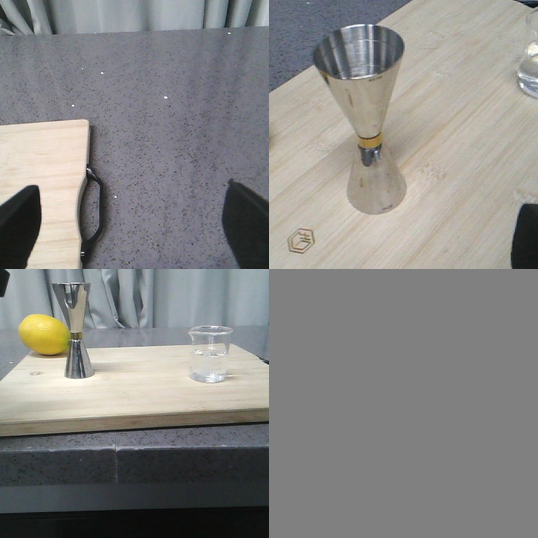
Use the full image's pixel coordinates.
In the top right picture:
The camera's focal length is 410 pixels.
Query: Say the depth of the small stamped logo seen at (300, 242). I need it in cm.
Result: 25.7cm
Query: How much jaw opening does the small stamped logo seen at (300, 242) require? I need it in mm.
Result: 17mm
